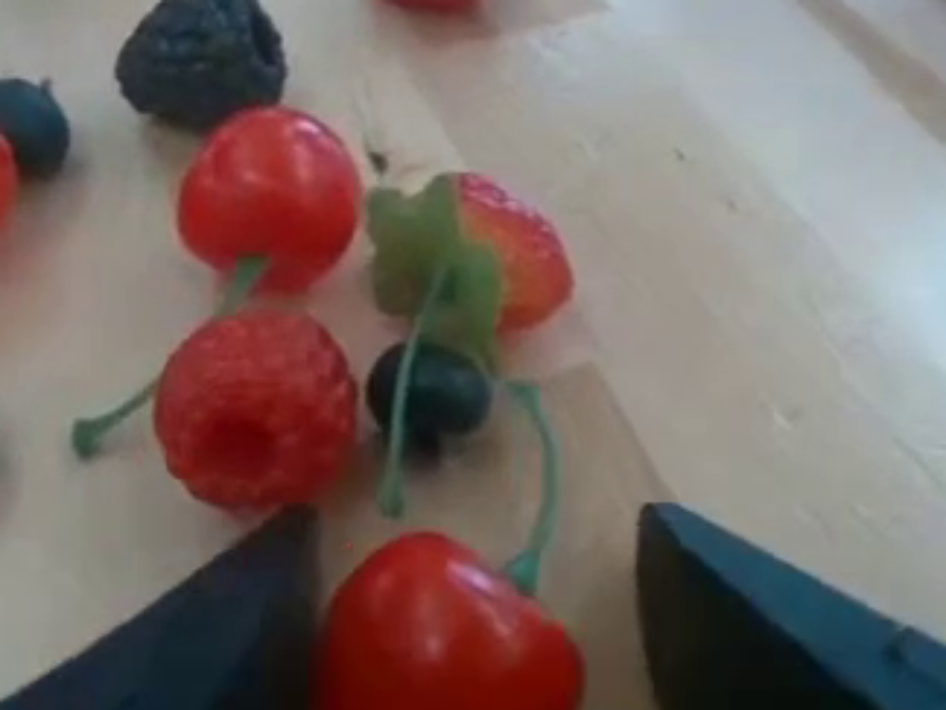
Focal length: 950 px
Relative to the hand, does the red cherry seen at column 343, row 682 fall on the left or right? left
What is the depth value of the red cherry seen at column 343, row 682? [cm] 8.6 centimeters
